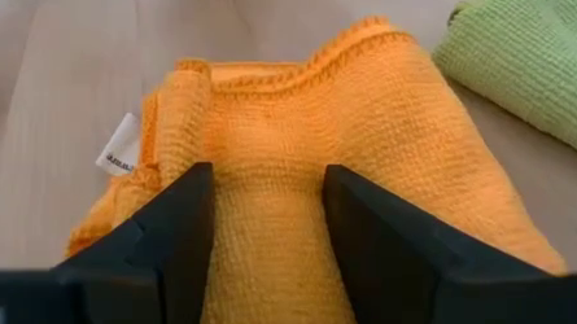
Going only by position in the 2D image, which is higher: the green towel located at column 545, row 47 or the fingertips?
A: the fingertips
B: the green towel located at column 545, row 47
B
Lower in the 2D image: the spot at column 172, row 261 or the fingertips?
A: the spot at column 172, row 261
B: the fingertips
A
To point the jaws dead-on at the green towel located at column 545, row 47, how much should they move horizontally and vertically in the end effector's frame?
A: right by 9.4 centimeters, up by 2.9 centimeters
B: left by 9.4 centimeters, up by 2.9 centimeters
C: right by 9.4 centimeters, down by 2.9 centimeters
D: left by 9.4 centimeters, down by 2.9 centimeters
A
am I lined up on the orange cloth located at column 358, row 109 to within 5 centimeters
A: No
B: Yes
B
